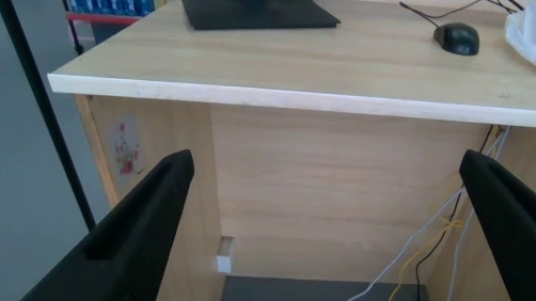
To help a person at the camera spot the mouse, should I tell them it's right or left of the bottle at <101, 10>?
right

To make the mouse as far from the camera as the bottle at <101, 10>, which way would the mouse need to move, away from the camera or toward the camera?
away from the camera

If I put my fingers on the left side of the bottle at <101, 10>, from the camera's view, are they between the bottle at <101, 10> and the mouse?
no

Considering only the mouse and the bottle at <101, 10>, is the bottle at <101, 10> in the background or the foreground?
the background

